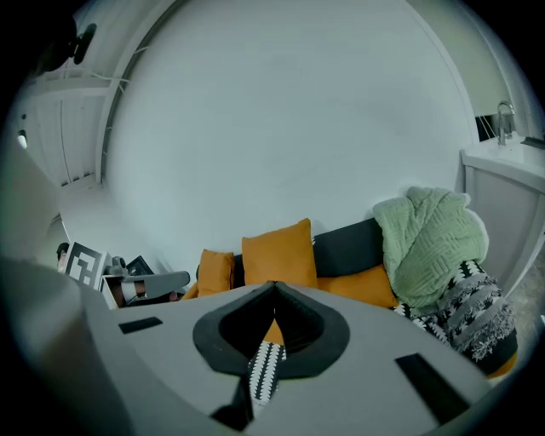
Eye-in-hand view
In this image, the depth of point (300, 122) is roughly 42.2 centimetres.
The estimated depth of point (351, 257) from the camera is 50.6 centimetres.
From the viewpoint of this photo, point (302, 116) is 40.9 centimetres away.
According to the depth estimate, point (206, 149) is 57.1 centimetres from the camera.
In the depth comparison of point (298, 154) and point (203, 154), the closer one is point (298, 154).
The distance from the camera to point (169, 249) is 118.1 centimetres.
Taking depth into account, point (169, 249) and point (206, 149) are 124.9 centimetres apart.
